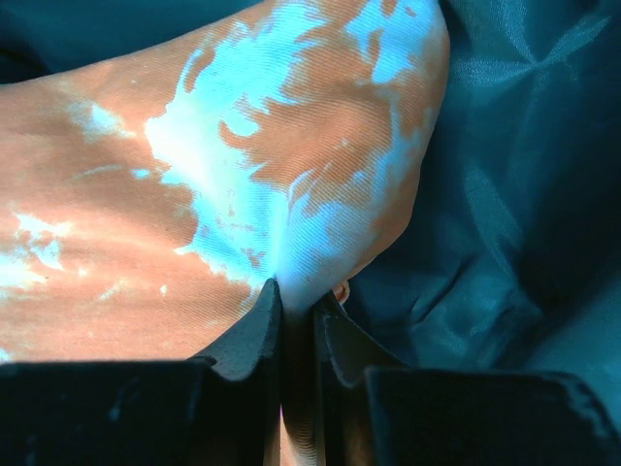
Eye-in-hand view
Okay, how far behind the surface at 238,162 does the surface at 75,253 sit? approximately 2.8 cm
Where along the depth axis is the surface at 162,227, counting from the camera? approximately 16.1 cm
Find the distance between the surface at 412,333 and the camera. approximately 16.3 cm
